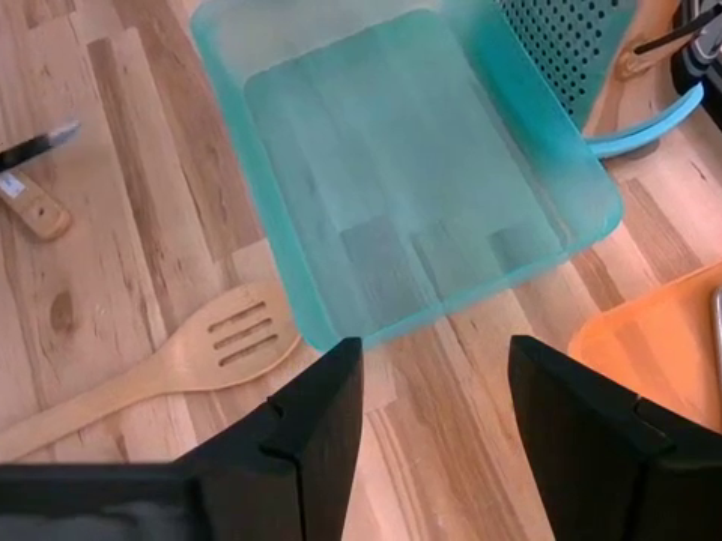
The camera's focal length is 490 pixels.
Between the orange tray at (689,361) and the point at (316,376), the one that comes first in depth is the point at (316,376).
The distance from the camera to the point at (265,359) is 0.317 metres.
The distance from the orange tray at (689,361) to the point at (280,80) is 0.352 metres.
The vector from the point at (486,90) to the point at (265,359) has a length of 0.249 metres.
The photo places the point at (280,80) at a depth of 0.389 metres.
The distance from the camera to the point at (486,90) comes out to 0.357 metres.
